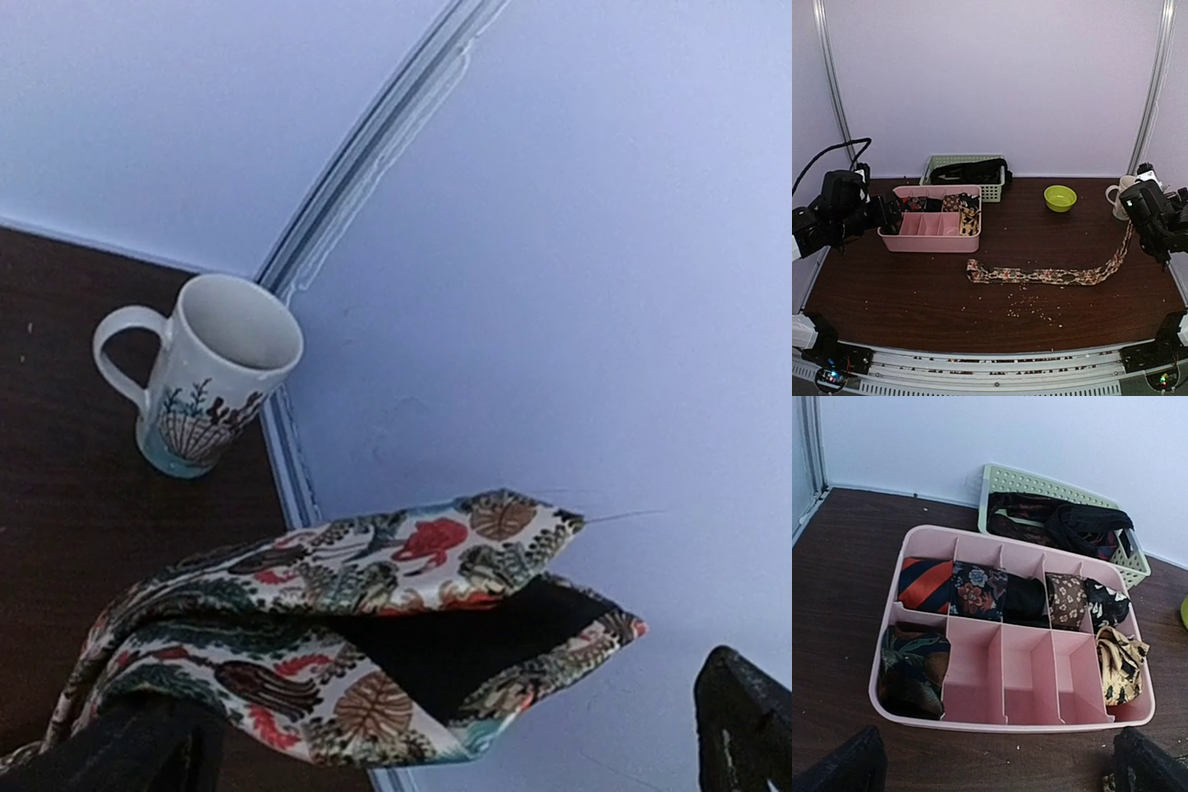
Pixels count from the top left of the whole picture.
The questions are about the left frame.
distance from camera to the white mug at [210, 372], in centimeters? 33.2
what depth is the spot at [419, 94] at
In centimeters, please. 51.1
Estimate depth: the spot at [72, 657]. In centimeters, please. 27.7
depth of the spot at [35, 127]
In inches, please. 16.3
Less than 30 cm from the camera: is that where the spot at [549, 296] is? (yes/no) No
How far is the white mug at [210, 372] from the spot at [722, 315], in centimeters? 30.3
